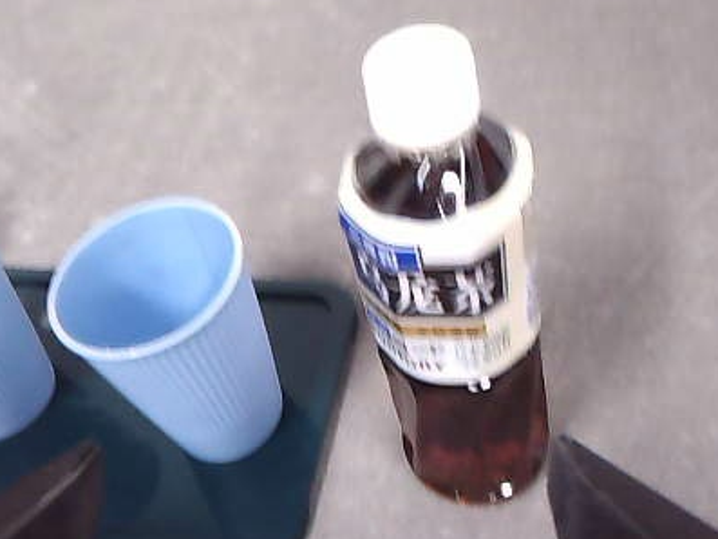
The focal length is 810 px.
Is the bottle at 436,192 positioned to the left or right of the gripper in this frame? Right
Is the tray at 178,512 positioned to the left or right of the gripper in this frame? Left
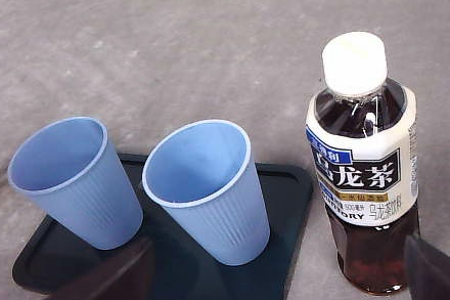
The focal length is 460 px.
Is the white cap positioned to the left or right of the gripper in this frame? Right
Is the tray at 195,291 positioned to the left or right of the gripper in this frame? Left
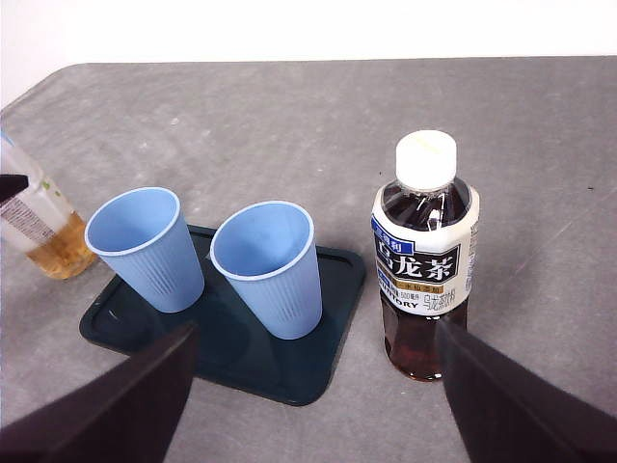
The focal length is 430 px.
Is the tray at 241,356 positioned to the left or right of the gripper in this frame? Left
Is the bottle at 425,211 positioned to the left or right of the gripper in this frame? Right
